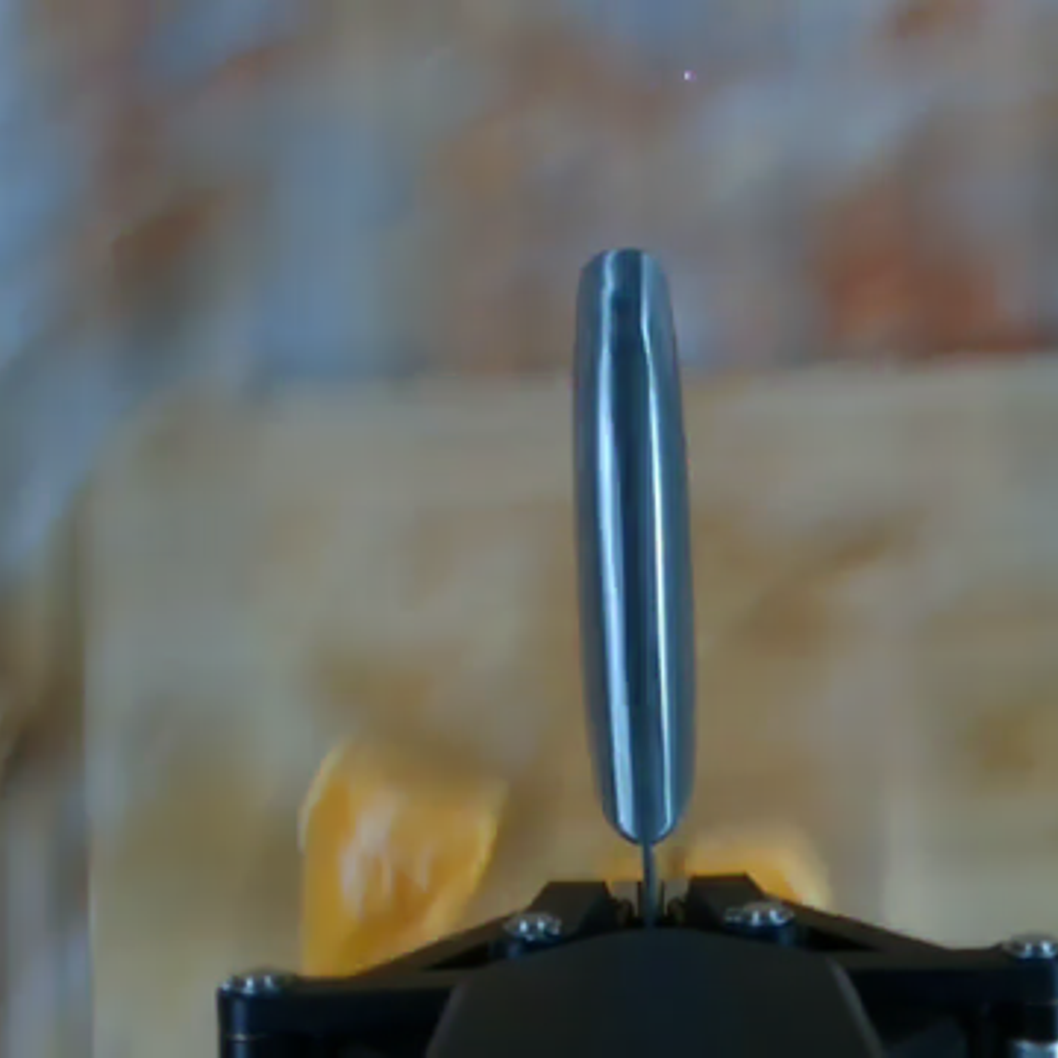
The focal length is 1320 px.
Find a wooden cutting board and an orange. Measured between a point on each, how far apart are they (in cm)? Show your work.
Wooden cutting board: pixel (980, 700), depth ~ 37.8 cm
Orange: pixel (398, 821), depth ~ 35.6 cm
Gap in the image plane ~ 16.4 cm
Depth gap = 37.8 - 35.6 = 2.2 cm
Distance = sqrt(gap in the image plane**2 + depth gap**2) = sqrt(16.4**2 + 2.2**2) = 16.5 cm
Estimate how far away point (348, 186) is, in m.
0.408
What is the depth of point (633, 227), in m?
0.407
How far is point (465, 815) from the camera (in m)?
0.362
